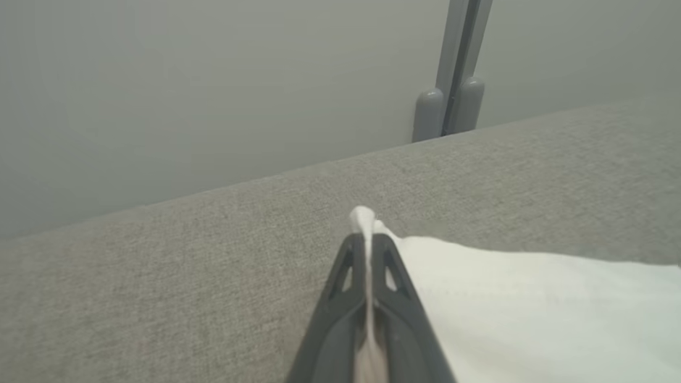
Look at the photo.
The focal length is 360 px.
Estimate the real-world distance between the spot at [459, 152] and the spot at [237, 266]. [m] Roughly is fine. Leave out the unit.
0.13

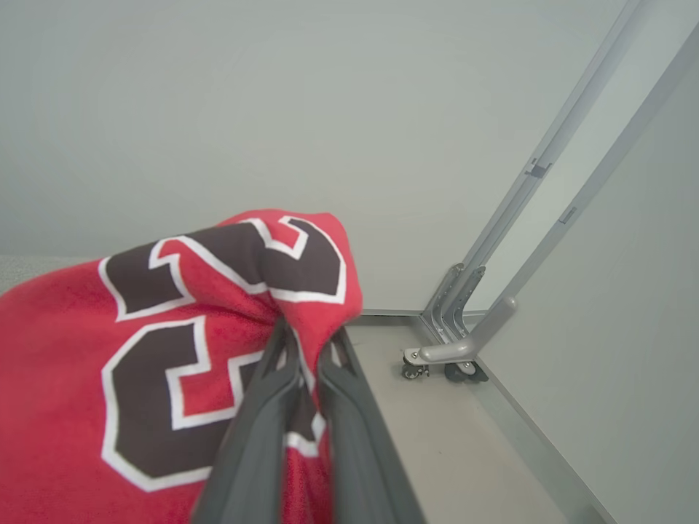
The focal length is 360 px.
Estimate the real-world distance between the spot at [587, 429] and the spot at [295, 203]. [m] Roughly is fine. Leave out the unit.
0.64

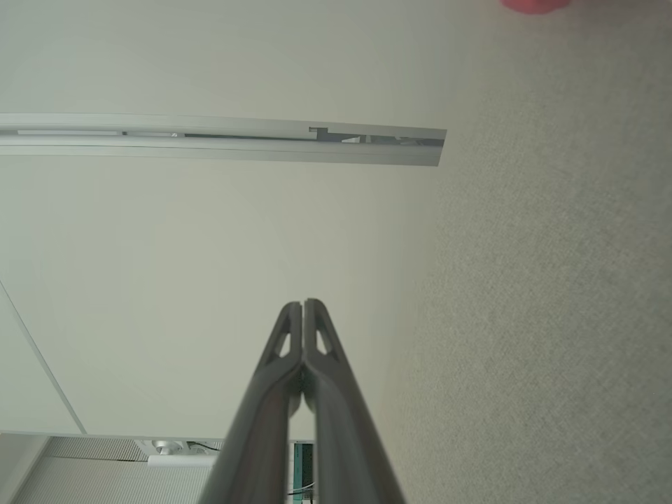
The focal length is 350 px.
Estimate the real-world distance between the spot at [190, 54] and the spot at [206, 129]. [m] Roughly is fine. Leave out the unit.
0.12

